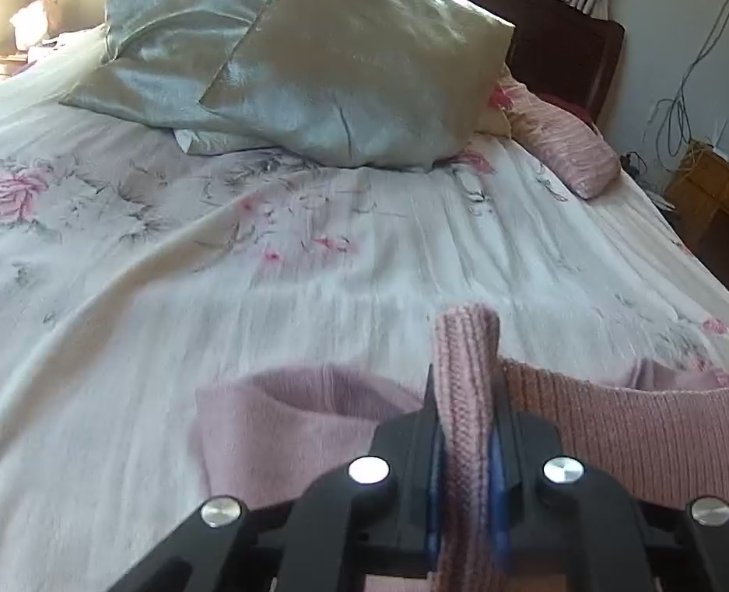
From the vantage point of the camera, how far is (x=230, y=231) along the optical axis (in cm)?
46.1

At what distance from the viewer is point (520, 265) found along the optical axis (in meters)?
0.59

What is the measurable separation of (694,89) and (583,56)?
0.78 meters

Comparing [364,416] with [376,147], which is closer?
[364,416]

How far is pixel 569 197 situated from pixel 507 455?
890 millimetres

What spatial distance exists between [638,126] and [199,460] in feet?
7.39

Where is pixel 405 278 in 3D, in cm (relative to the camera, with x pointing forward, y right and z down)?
(49.1, 4.2, -1.8)

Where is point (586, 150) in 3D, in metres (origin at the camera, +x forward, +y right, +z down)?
(1.002, 0.516, -0.345)

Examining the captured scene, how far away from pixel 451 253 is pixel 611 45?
5.128 ft

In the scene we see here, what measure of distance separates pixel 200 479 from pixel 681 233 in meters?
2.35

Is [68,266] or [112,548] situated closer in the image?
[112,548]

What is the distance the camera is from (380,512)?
0.236 feet

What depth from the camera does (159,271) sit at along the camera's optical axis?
1.255 ft

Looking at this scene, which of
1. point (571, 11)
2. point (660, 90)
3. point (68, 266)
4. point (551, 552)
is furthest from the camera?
point (660, 90)

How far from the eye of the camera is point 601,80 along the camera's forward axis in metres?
1.56

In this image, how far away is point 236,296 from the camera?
1.294ft

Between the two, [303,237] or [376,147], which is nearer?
[303,237]

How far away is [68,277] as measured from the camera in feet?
1.10

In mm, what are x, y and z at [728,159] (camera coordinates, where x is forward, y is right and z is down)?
(1743, 1735, -658)

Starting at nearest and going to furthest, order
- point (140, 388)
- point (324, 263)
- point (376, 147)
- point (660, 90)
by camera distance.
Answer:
point (140, 388)
point (324, 263)
point (376, 147)
point (660, 90)

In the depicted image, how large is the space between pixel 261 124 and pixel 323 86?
103 mm

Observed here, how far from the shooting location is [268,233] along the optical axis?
0.48m

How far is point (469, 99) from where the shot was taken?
2.442 ft
